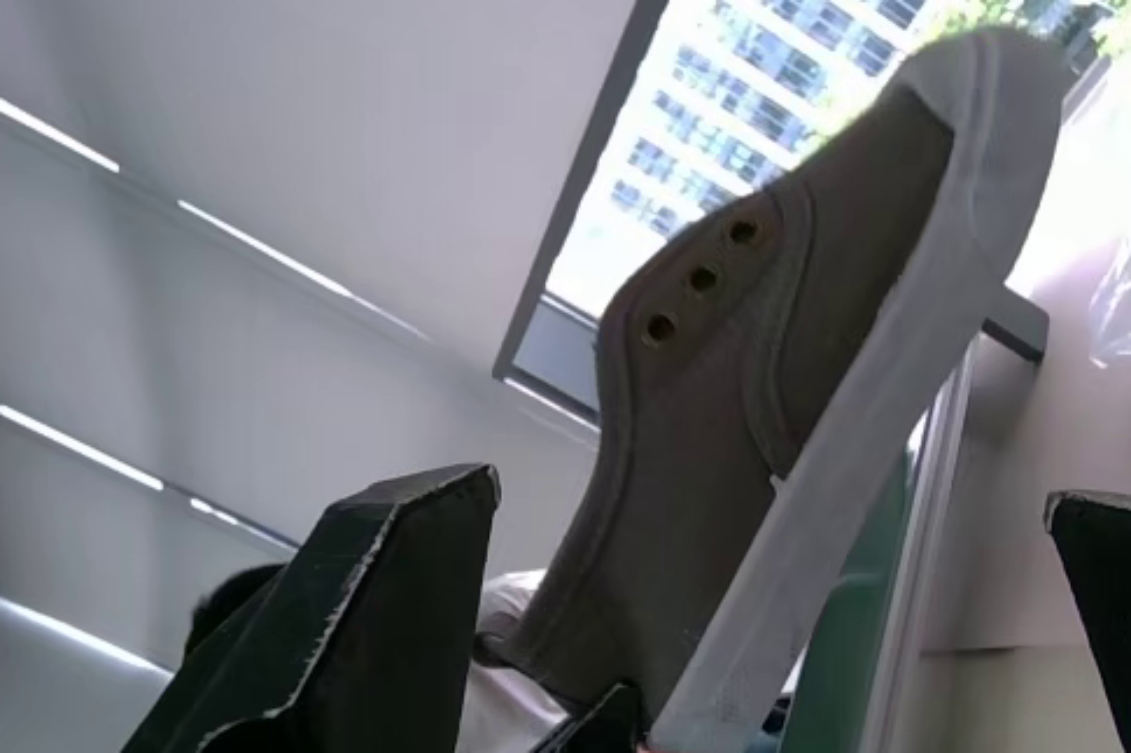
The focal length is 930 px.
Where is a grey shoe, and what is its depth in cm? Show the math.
Location: (775, 355)
Endpoints: (580, 703), (946, 40)
Size in pixels = √((946 − 580)² + (703 − 40)²) = 757 px
Actual size ≈ 14.5 cm
Depth = focal length × actual size / size in pixels = 930 × 14.5 / 757 = 17.8 cm
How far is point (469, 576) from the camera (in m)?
0.096
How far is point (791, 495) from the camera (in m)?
0.160
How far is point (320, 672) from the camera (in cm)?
6.1
